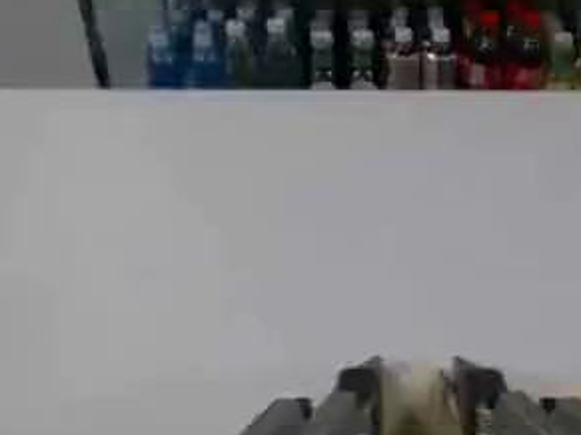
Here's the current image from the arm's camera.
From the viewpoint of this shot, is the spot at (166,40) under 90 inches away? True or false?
true

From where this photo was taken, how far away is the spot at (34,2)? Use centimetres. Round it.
185 centimetres

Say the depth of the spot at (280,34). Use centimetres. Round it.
117 centimetres

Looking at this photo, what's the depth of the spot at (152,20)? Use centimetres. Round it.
125 centimetres

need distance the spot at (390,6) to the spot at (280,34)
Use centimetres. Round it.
20 centimetres

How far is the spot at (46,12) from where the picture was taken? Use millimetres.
1865 millimetres

